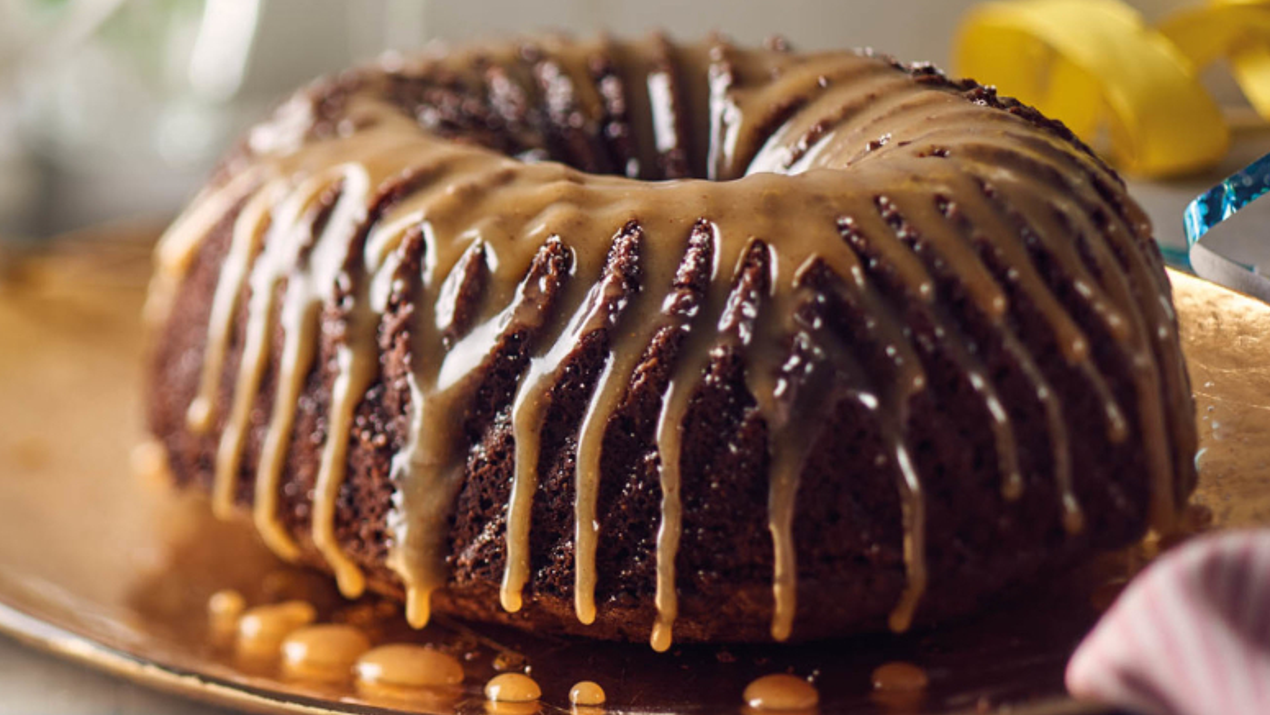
**Looking at this picture, how long is the bundt cake at pixel [669, 343], in cm?**
around 24 centimeters

**What's the camera depth reading for the bundt cake at pixel [669, 343], in cm?**
around 57 centimeters

